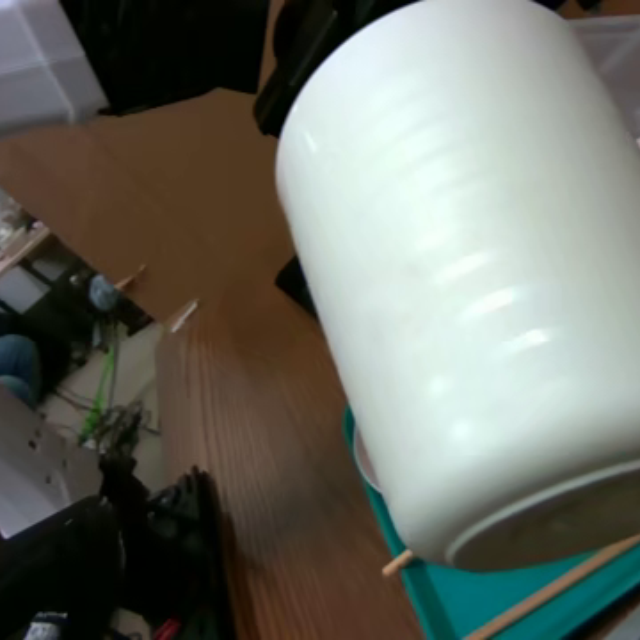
How far away from the fingertips is the white cup located at [559, 408]?
34 millimetres

